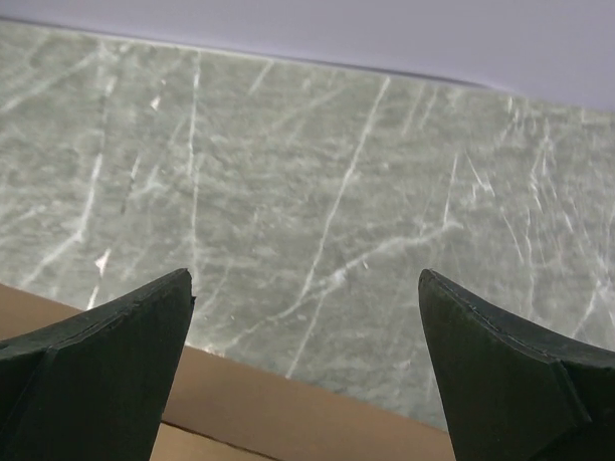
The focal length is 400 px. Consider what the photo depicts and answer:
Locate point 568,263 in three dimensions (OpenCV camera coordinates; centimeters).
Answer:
(28.4, 3.6, 41.8)

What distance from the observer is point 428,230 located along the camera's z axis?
423mm

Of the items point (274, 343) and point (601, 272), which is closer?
point (274, 343)

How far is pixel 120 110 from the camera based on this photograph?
45.8cm

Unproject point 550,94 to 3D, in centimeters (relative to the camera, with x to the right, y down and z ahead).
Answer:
(31.5, -17.6, 49.9)

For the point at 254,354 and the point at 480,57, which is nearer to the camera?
the point at 254,354

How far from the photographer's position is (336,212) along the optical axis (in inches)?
16.73

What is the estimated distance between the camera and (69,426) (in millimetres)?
79

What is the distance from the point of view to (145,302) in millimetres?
112

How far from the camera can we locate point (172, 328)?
13.1 centimetres

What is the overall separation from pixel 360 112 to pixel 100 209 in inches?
12.18

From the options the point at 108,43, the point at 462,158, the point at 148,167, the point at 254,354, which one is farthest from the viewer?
the point at 108,43

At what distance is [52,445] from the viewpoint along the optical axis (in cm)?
7.5

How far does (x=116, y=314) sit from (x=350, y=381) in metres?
0.300

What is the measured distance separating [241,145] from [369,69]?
19.6cm

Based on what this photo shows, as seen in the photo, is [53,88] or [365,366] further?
[53,88]

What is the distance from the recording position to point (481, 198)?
0.442m

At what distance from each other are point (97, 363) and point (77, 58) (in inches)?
20.35

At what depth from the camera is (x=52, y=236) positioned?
397 mm

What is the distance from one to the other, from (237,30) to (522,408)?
1.685 ft

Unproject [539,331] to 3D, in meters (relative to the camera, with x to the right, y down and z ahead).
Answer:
(0.052, 0.023, 0.087)

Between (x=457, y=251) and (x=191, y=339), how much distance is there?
28.3cm

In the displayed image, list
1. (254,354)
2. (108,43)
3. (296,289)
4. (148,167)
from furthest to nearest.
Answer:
1. (108,43)
2. (148,167)
3. (296,289)
4. (254,354)
